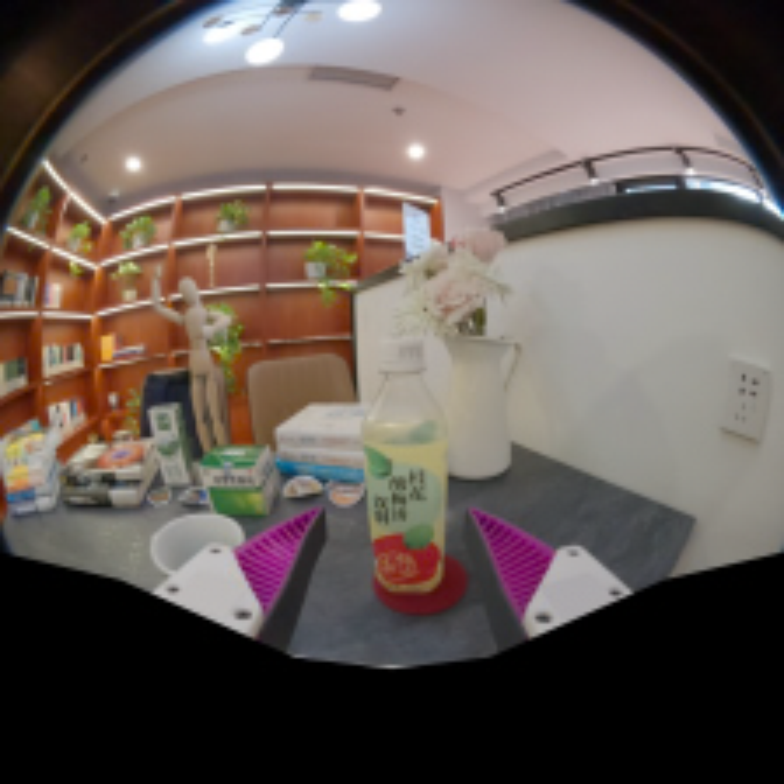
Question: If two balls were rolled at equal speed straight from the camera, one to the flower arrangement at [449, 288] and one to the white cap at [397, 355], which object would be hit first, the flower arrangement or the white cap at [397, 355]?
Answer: the white cap

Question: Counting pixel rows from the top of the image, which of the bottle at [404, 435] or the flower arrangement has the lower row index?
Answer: the flower arrangement

